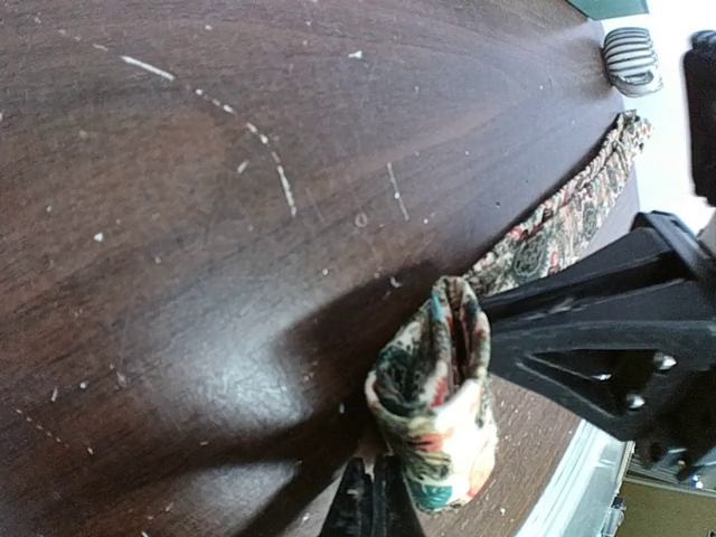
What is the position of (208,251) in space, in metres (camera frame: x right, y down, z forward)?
(-0.033, -0.006, 0.074)

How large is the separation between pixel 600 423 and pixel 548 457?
0.463 feet

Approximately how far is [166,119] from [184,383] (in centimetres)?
5.5

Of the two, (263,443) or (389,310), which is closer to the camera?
(263,443)

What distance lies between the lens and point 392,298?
11.1 cm

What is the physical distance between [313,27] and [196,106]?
44mm

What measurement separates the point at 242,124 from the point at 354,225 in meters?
0.04

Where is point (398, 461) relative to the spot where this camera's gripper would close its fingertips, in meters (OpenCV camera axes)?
(0.007, -0.007, -0.008)

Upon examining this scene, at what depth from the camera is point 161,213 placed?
6.6cm

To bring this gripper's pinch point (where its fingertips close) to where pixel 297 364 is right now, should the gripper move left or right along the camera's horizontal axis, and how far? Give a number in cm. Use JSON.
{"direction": "left", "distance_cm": 1.8}

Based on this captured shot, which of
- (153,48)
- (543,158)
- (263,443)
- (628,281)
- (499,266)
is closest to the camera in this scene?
(153,48)

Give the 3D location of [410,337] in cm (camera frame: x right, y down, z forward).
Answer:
(1.1, 1.6, 10.2)

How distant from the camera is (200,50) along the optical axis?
0.07 meters

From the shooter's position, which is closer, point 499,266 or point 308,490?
point 308,490

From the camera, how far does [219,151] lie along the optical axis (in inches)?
2.92

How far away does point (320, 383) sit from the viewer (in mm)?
95

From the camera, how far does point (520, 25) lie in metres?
0.18

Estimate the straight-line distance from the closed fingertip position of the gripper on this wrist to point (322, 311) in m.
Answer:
0.05

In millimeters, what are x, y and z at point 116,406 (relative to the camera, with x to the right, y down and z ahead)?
(-50, 25, 60)

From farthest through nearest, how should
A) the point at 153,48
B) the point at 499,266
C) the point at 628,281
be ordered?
the point at 499,266, the point at 628,281, the point at 153,48

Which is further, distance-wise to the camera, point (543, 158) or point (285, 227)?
point (543, 158)

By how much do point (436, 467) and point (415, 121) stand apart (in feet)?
0.34

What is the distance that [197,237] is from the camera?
0.236 feet

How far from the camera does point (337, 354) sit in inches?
3.86

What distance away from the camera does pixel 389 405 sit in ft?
0.28

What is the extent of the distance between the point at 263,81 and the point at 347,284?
0.185 ft

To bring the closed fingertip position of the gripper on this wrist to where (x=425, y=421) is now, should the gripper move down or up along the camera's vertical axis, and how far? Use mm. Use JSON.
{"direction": "up", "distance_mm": 22}
